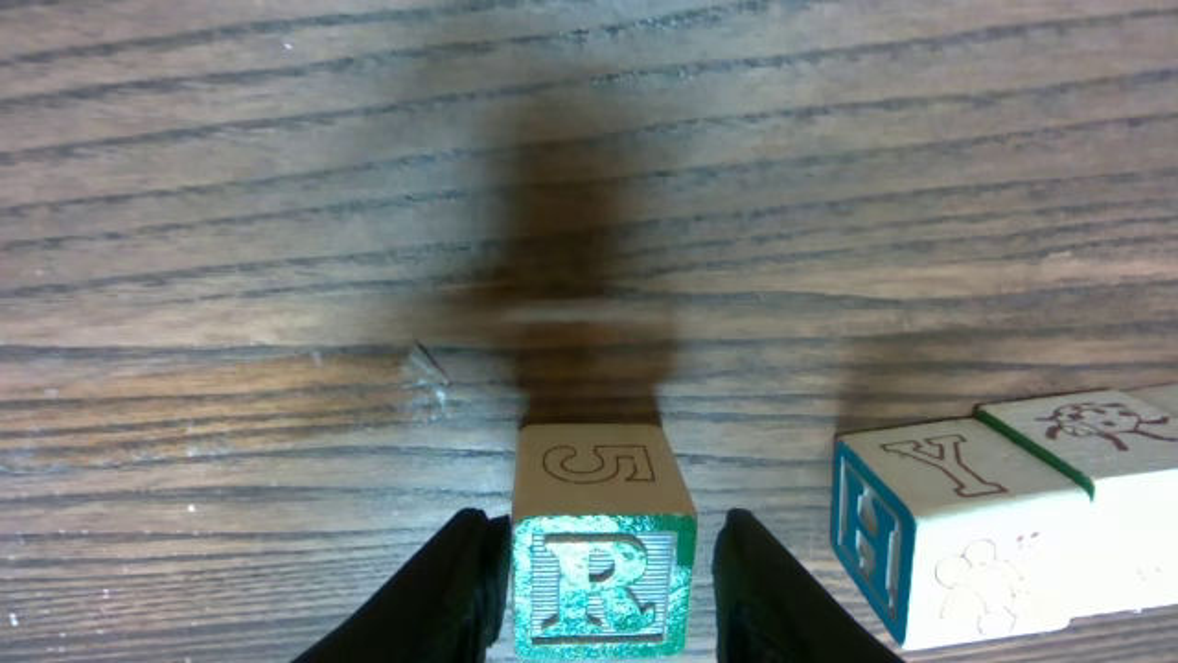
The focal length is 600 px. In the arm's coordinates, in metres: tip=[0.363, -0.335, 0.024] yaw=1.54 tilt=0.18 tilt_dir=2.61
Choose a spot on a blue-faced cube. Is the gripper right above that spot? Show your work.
Blue-faced cube: pixel (602, 512)
Spot straight below the gripper: (584, 545)
Offset right in the image ≈ 0.003 m
Offset up in the image ≈ 0.008 m
Image right, in the arm's axes = (cos(yaw), sin(yaw)) = (cos(1.54), sin(1.54)) = (0.031, 1.000)
Image up, in the arm's axes = (-sin(yaw), cos(yaw)) = (-1.000, 0.031)
Move = offset right · image right + offset up · image up = 0.003 · (0.031, 1.000) + 0.008 · (-1.000, 0.031) = (-0.008, 0.003) m
Goal = tip + move = (0.363, -0.335) + (-0.008, 0.003) = (0.355, -0.332) m
Length of the move = √((-0.008)² + 0.003²) = 0.009 m
Lined up (within 0.02 m)? 0.009 < 0.02, so yes
